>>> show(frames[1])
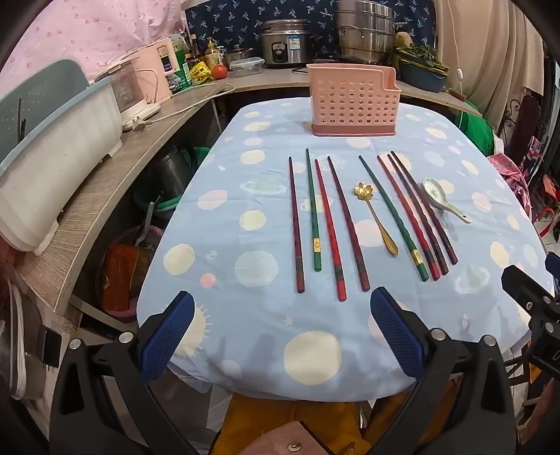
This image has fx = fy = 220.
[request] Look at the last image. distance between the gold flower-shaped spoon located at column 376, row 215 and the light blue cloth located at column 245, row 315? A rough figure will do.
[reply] ~20 cm
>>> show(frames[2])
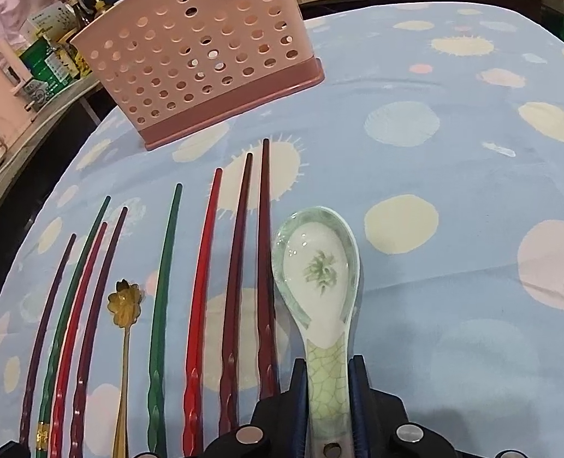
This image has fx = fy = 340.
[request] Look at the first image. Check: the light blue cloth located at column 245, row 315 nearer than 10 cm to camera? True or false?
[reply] false
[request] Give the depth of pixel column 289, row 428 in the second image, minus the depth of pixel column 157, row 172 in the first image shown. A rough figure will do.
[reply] -49 cm
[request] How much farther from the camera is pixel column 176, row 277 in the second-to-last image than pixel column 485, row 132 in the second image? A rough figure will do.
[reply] 7 cm
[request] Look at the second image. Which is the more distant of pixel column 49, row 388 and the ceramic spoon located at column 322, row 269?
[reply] pixel column 49, row 388
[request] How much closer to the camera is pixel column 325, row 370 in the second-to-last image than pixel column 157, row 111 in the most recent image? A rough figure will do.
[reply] 13 cm
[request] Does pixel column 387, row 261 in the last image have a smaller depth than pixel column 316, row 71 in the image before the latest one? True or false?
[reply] true
